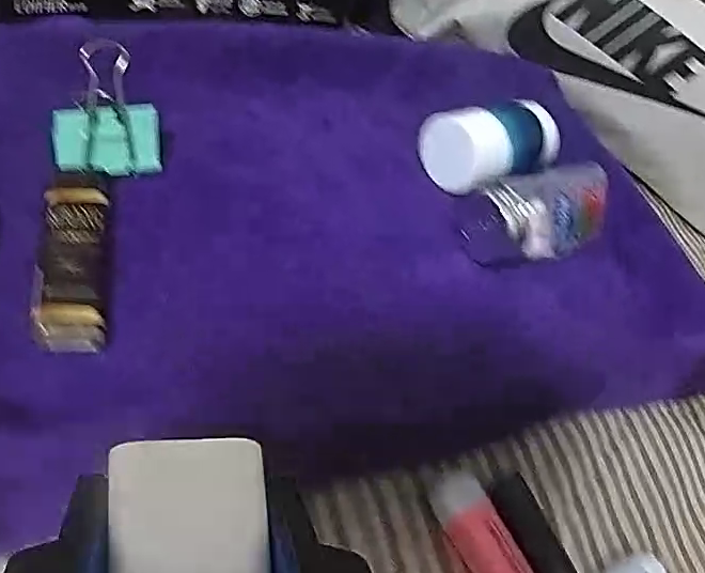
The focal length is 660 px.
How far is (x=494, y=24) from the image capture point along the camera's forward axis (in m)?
0.371

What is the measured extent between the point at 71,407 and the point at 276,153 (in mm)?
154

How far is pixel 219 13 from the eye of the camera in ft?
1.166

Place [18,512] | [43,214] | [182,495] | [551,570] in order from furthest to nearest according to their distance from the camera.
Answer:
[43,214] → [551,570] → [18,512] → [182,495]

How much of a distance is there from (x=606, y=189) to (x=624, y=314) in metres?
0.069

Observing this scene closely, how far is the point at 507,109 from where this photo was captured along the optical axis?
12.57 inches

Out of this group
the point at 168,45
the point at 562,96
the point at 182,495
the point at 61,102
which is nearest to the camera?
the point at 182,495

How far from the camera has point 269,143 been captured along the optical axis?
292 millimetres

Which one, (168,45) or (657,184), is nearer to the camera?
(168,45)

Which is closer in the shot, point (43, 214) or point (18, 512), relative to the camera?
point (18, 512)

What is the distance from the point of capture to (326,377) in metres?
0.219

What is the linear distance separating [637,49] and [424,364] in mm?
245

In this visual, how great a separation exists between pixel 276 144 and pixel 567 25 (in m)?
0.197

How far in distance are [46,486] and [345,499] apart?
0.301 ft

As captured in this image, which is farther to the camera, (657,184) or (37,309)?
(657,184)

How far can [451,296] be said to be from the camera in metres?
0.265

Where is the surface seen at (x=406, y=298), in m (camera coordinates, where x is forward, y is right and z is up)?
(0.255, 0.021, -0.005)

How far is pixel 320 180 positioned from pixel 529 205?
0.091m

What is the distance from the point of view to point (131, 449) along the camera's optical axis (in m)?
0.102

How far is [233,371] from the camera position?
0.208 metres

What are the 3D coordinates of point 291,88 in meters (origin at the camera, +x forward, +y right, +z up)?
(0.316, -0.027, 0.098)

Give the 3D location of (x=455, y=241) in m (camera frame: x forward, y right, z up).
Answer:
(0.289, 0.046, 0.020)

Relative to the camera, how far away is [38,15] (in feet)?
1.017
